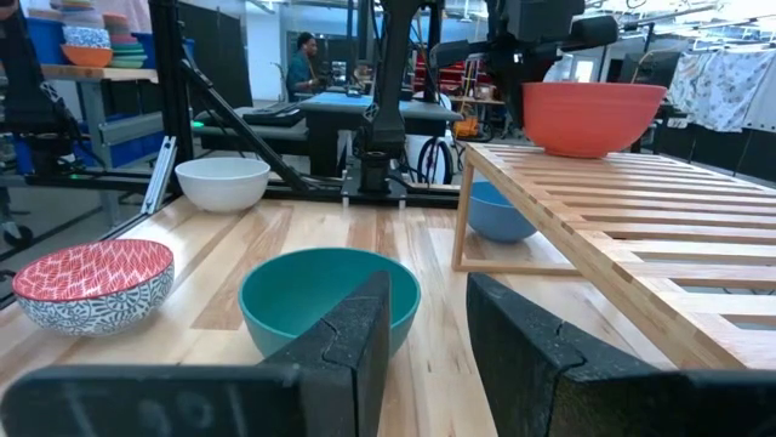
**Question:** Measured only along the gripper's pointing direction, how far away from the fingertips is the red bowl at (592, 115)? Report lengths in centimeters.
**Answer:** approx. 26.3 cm

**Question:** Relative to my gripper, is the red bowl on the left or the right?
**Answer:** right

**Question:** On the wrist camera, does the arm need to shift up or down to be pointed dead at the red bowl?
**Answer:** up

